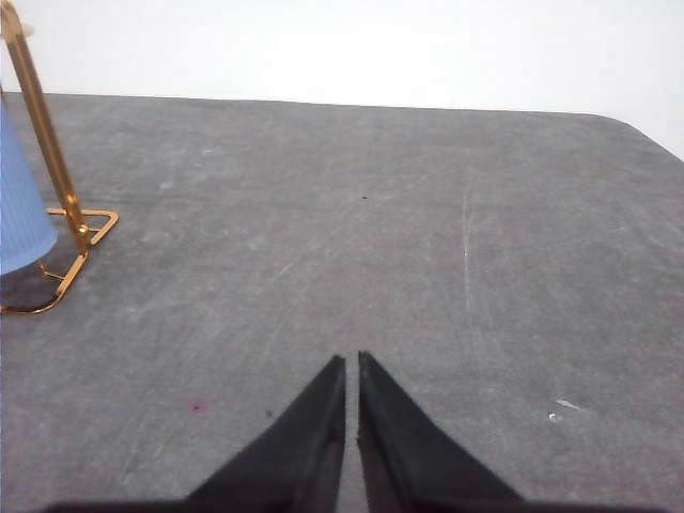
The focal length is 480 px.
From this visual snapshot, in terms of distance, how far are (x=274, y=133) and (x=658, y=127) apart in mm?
542

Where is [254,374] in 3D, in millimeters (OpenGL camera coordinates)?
(-53, -66, -268)

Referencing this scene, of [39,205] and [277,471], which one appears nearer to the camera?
[277,471]

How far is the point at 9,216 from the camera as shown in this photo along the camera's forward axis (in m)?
0.267

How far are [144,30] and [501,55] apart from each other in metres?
0.471

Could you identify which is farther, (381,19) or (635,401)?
(381,19)

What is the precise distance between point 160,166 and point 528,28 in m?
0.485

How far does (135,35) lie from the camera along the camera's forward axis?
0.641m

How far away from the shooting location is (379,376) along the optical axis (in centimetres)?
11.1

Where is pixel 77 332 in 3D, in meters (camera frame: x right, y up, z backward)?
(-0.163, -0.046, -0.289)

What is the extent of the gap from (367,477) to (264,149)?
47.5 centimetres

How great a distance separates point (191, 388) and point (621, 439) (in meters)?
0.221

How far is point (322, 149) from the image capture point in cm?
54.7

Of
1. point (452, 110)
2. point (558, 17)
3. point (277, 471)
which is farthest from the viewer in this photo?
point (452, 110)

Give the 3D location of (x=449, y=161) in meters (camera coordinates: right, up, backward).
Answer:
(0.108, 0.103, -0.533)

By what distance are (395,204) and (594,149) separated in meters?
0.301

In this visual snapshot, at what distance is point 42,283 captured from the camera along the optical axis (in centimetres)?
32.6

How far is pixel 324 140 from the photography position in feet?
1.870

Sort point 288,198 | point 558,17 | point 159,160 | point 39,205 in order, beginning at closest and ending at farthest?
point 39,205 → point 288,198 → point 159,160 → point 558,17

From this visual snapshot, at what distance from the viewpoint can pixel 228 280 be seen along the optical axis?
337 mm

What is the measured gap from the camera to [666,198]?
1.572 feet

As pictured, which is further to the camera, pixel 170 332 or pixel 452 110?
pixel 452 110

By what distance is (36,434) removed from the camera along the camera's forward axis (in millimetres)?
231
